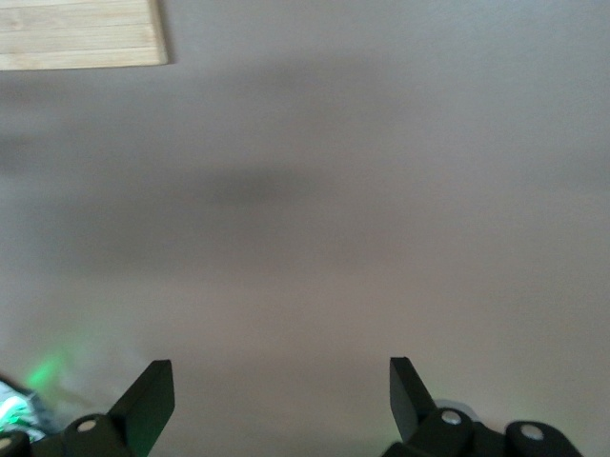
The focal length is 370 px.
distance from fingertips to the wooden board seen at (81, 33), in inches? It measures 17.4 in.
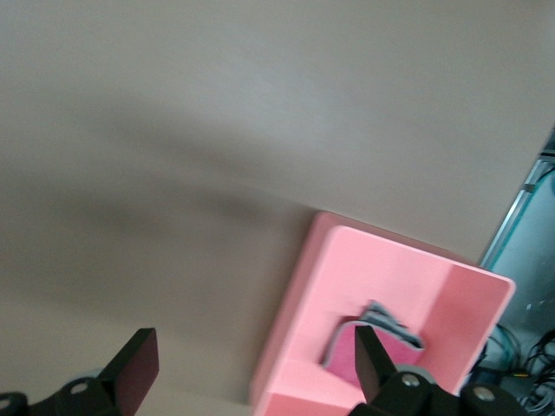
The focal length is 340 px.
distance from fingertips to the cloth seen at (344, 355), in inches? It measures 15.5 in.
